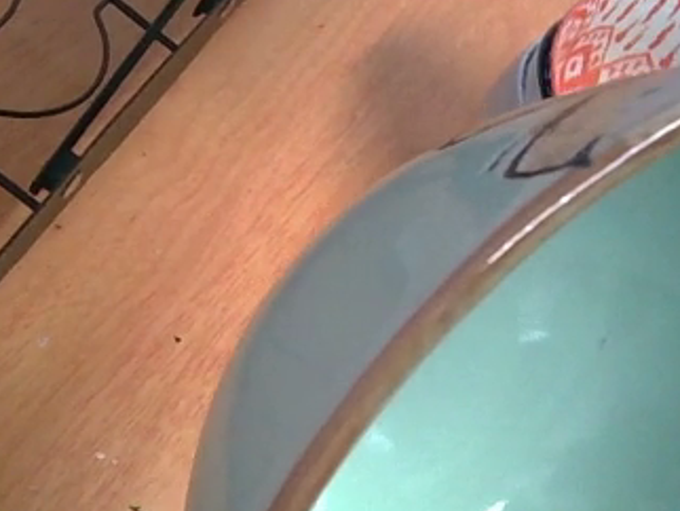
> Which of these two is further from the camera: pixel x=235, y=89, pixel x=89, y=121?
Pixel x=235, y=89 sits farther back.
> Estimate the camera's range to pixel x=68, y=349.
Maybe 0.239 m.
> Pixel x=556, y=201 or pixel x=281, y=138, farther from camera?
My answer is pixel x=281, y=138.
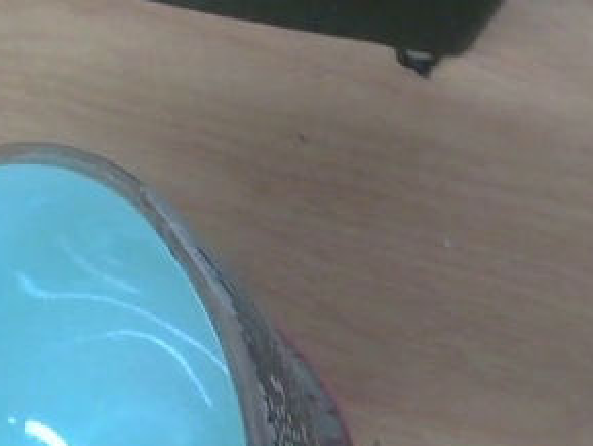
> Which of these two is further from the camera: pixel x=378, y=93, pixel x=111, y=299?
Pixel x=378, y=93 sits farther back.
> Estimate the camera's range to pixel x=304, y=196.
Maybe 0.291 m.
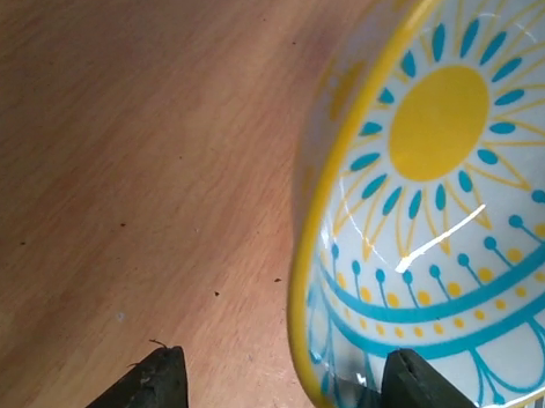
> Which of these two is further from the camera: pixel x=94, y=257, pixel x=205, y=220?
Pixel x=205, y=220 sits farther back.
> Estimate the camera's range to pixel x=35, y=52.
Maybe 0.212 m.
